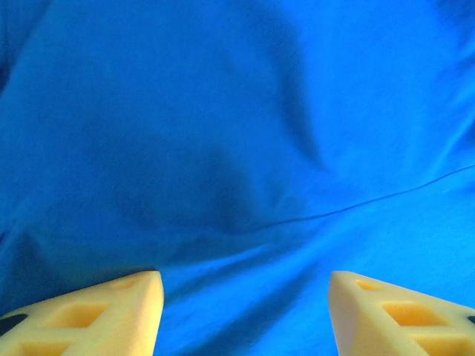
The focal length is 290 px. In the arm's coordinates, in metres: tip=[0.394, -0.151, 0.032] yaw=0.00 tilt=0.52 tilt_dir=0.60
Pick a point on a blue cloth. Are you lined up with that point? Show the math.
Blue cloth: at (246, 148)
Where the gripper would land: (238, 280)
Offset right in the image ≈ 0.003 m
Offset up in the image ≈ 0.044 m
Image right, in the arm's axes = (cos(yaw), sin(yaw)) = (cos(0.00), sin(0.00)) = (1.000, 0.000)
Image up, in the arm's axes = (-sin(yaw), cos(yaw)) = (0.000, 1.000)
Move = offset right * image right + offset up * image up = 0.003 * (1.000, 0.000) + 0.044 * (0.000, 1.000) = (0.003, 0.044) m
Target = tip + move = (0.394, -0.151) + (0.003, 0.044) = (0.397, -0.107) m
Length of the move = sqrt(0.003^2 + 0.044^2) = 0.044 m
Lined up (within 0.02 m)? 0.044 >= 0.02, so no
